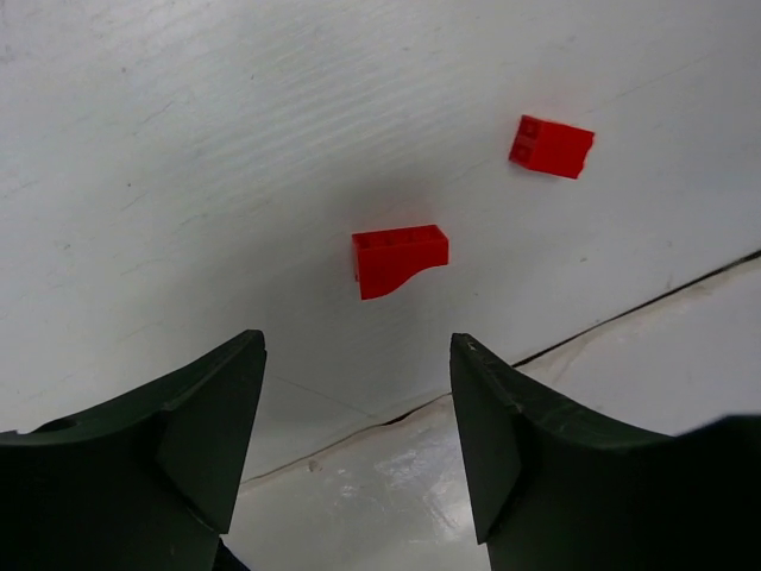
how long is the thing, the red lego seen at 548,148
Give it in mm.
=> Around 24mm long.
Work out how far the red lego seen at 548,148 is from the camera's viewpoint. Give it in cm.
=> It's about 15.1cm away.
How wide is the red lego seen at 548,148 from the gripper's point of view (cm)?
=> It measures about 1.6cm.
